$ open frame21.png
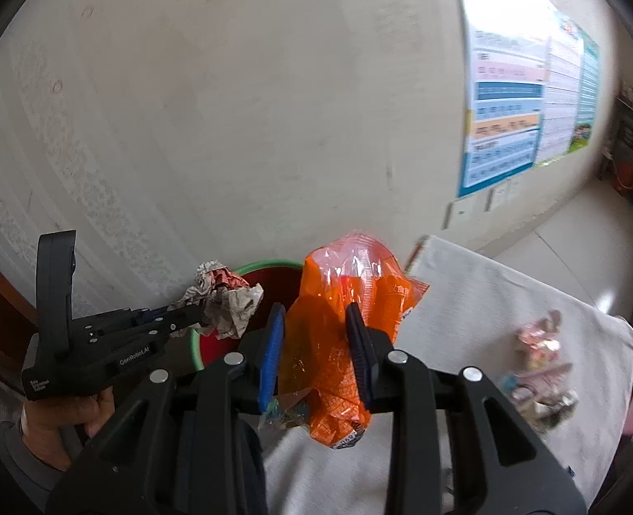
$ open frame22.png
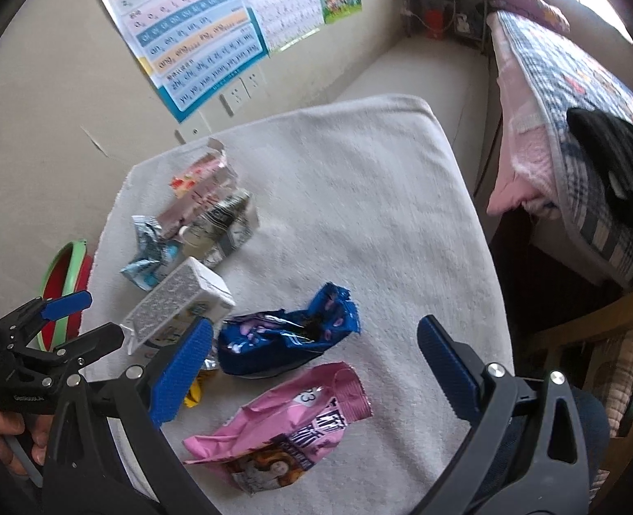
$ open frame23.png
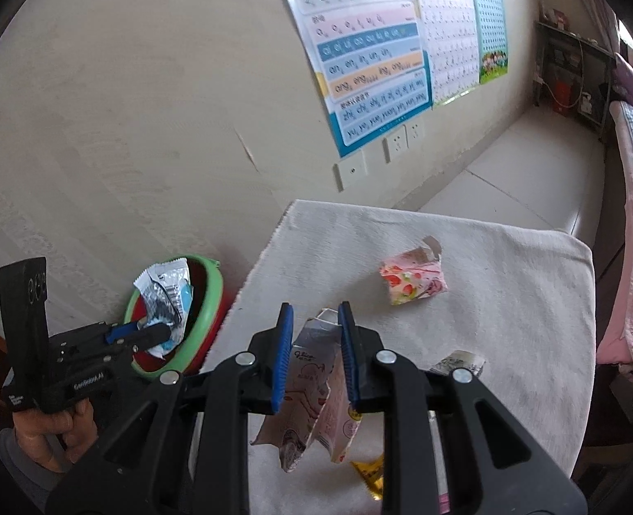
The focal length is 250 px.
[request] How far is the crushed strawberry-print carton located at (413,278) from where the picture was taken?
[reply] 272 mm
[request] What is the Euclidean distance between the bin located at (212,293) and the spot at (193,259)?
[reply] 117 mm
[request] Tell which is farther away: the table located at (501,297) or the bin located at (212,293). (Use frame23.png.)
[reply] the bin
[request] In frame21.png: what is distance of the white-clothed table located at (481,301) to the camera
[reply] 313 mm
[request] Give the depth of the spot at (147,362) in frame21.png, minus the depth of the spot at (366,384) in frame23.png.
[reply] 66 mm
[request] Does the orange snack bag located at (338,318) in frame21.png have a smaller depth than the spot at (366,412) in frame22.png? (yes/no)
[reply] yes
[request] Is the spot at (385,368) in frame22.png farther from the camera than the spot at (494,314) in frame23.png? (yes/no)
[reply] no
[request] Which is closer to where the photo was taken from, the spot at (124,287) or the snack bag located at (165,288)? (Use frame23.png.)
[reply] the snack bag located at (165,288)
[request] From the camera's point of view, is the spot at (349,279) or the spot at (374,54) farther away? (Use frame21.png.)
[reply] the spot at (374,54)
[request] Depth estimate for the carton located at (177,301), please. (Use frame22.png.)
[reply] 182 mm
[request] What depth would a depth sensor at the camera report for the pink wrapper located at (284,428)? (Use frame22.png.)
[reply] 133 mm
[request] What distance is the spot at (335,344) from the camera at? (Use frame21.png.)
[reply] 115 mm
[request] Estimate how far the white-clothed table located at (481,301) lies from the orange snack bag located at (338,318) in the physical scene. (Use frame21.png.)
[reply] 310 mm
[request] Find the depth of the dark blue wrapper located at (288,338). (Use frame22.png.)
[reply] 173 mm
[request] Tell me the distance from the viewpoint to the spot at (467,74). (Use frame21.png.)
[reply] 309 mm
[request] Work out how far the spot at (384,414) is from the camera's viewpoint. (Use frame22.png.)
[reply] 164 mm
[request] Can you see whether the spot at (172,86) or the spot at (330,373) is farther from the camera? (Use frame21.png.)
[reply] the spot at (172,86)
